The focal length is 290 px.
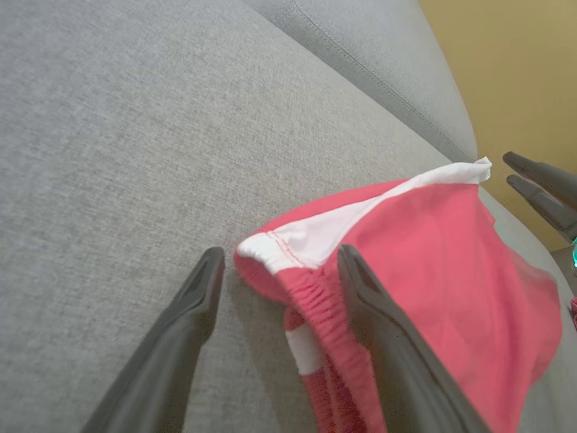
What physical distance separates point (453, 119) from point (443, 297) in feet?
1.872

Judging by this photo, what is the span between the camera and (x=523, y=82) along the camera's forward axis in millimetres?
713

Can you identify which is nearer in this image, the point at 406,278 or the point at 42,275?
the point at 42,275

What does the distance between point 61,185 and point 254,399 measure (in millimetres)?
103

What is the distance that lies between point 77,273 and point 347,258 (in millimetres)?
87

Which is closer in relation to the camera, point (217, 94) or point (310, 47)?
point (217, 94)

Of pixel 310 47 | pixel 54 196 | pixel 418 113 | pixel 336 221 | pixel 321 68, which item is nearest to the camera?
pixel 54 196

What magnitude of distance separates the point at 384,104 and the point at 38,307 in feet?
1.840

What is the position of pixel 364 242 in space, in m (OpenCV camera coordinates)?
(0.038, 0.013, 0.148)

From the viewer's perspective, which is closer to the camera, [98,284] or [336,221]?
[98,284]

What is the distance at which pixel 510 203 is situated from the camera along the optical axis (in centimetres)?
65.0

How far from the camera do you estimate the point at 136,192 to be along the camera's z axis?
113 millimetres

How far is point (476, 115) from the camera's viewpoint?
30.66 inches

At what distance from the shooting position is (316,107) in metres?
0.224

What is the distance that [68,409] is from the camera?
0.075 meters

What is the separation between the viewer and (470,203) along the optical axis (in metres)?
0.252

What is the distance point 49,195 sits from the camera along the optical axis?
9.5cm

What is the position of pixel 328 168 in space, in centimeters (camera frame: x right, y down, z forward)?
(2.6, -3.1, 19.1)

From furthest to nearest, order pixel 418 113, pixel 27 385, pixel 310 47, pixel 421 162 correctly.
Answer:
1. pixel 418 113
2. pixel 310 47
3. pixel 421 162
4. pixel 27 385

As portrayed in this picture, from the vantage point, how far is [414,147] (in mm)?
311

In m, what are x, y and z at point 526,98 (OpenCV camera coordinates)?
(0.556, -0.276, 0.690)

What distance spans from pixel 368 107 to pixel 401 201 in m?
0.152
